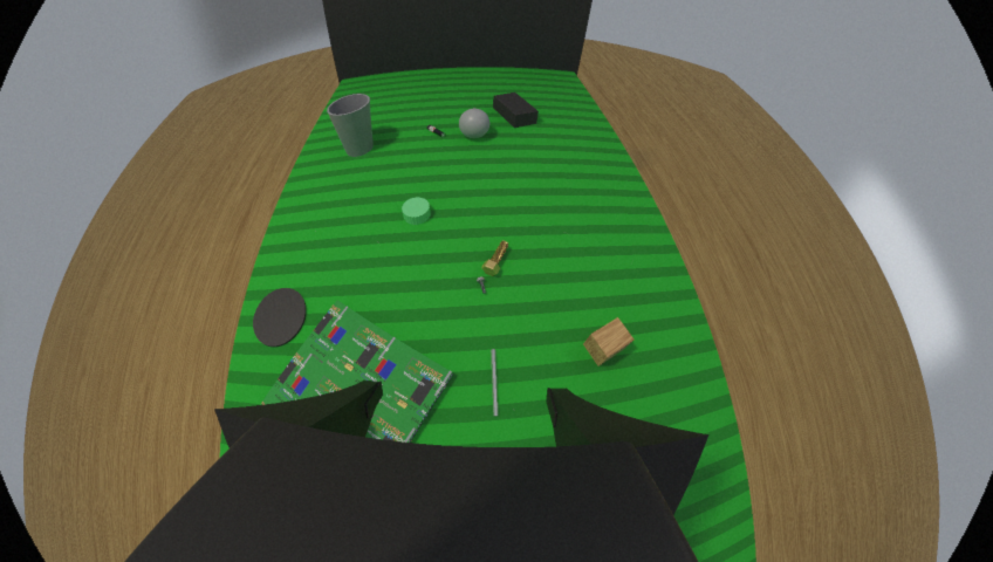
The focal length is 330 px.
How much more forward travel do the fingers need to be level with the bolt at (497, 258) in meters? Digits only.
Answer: 0.305
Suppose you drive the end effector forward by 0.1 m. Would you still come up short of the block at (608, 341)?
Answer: yes
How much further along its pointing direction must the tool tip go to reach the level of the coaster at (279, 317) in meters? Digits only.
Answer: 0.241
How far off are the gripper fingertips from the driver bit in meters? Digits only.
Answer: 0.233
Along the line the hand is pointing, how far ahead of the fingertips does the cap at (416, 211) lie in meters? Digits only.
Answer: 0.351
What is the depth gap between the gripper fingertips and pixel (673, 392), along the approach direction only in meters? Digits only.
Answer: 0.202
